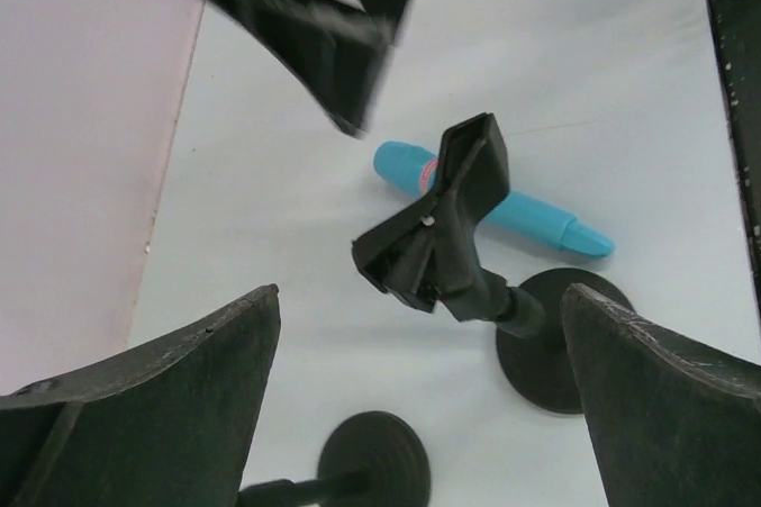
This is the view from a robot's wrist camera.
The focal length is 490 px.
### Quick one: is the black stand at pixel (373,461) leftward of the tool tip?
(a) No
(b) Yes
b

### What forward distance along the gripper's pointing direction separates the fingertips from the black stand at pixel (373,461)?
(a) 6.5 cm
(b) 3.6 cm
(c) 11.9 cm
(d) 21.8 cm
b

